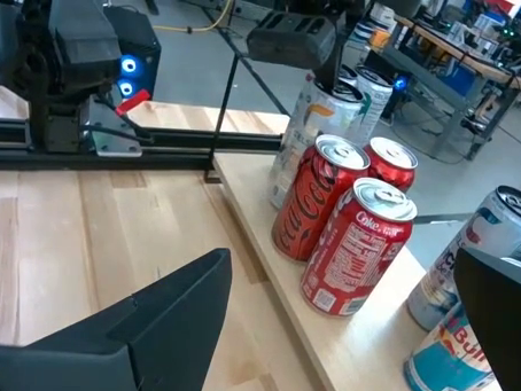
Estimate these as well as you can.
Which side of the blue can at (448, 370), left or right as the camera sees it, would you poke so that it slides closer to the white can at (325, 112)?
Right.

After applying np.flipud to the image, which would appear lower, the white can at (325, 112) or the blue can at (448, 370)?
The white can.

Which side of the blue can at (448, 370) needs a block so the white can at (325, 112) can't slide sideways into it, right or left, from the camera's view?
Left.

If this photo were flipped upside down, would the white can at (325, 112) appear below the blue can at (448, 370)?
Yes.

